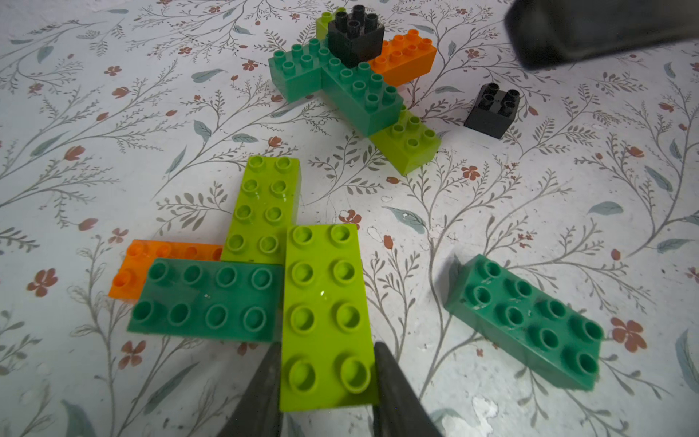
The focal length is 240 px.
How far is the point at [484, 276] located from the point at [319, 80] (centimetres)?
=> Looks like 17.8 centimetres.
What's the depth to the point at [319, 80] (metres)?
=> 0.200 metres.
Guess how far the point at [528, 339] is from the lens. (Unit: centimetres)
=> Somewhere near 12.0 centimetres.
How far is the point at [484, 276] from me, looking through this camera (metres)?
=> The camera is 0.132 metres from the point at [484, 276].
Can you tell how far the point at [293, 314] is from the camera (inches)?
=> Its depth is about 3.4 inches.
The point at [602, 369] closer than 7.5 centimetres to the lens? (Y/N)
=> N
